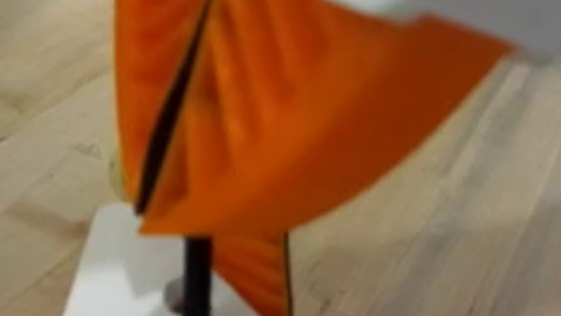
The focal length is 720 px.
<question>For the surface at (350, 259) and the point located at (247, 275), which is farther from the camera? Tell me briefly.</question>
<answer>The surface at (350, 259) sits farther back.</answer>
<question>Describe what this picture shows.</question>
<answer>A blurry close-up shows orange ribbed parts, which look like gripper fingers, above a white flat piece and a black rod, with a pale wood-look surface behind them.</answer>
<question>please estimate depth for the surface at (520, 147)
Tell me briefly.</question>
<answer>Its depth is about 47.6 centimeters.</answer>
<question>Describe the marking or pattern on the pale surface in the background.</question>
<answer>It has a wood-grain pattern with lighter and darker brown streaks.</answer>
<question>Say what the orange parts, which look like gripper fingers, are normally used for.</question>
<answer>Parts like these are normally used for gripping and holding objects.</answer>
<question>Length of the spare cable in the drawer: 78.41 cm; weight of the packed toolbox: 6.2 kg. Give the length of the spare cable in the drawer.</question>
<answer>78.41 cm</answer>
